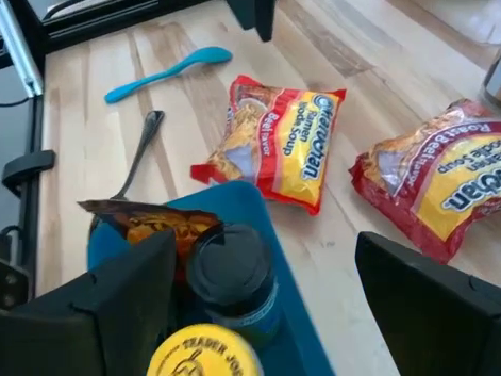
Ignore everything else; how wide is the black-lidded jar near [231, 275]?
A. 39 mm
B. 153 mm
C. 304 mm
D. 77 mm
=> A
